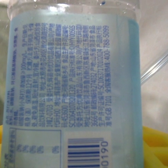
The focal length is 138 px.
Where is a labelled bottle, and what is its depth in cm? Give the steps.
Location: (74, 70)
Opposite edges: (6, 84), (140, 84)
Size in pixels = 140 − 6 = 134 px
Physical size ≈ 5.8 cm
Depth = focal length × physical size ÷ size in pixels = 138 × 5.8 ÷ 134 = 6.0 cm
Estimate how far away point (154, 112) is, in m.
0.662
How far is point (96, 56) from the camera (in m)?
0.057
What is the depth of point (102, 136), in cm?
5.2
